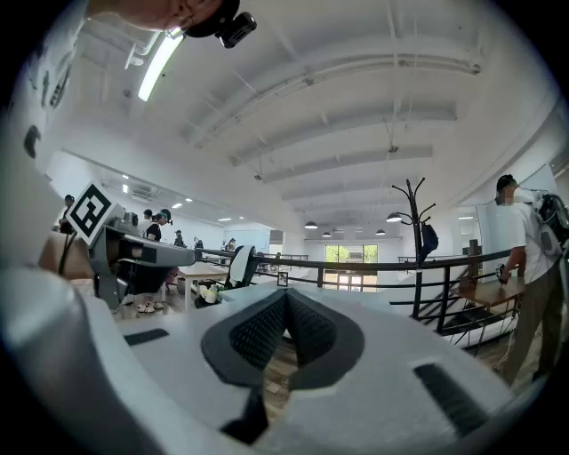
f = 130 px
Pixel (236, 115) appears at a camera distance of 207cm.
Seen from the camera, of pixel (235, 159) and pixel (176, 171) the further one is pixel (235, 159).
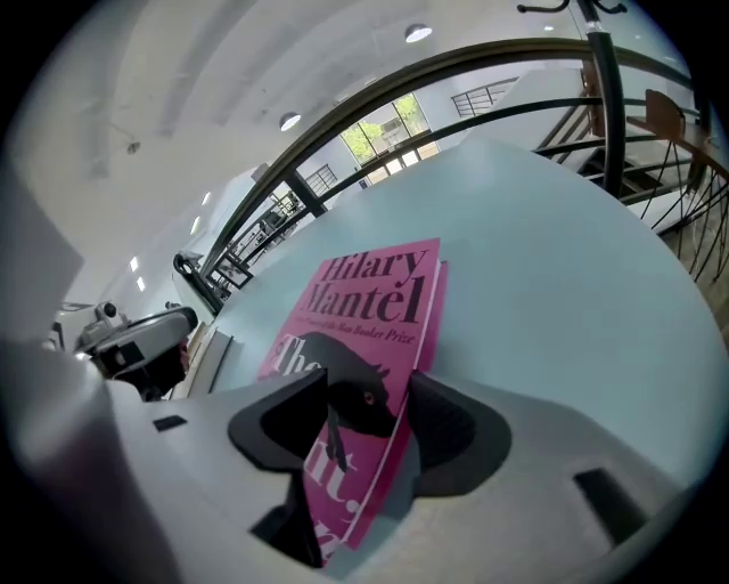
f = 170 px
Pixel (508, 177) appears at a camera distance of 19cm.
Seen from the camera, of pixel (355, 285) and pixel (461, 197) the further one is pixel (461, 197).
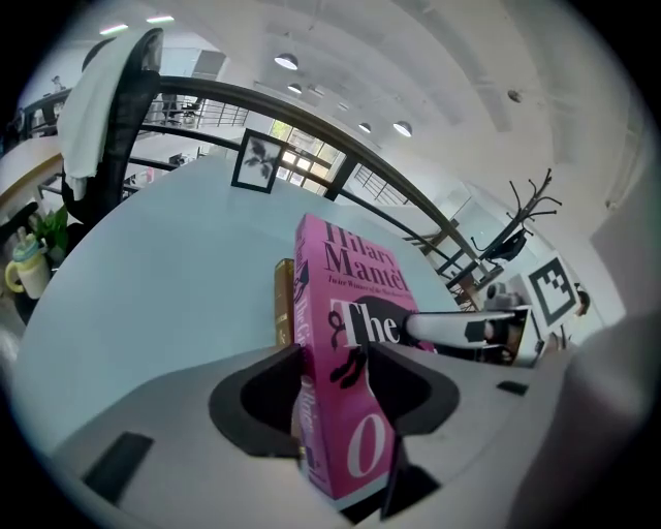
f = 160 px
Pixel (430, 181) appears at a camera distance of 350cm.
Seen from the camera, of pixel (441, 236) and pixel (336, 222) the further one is pixel (441, 236).
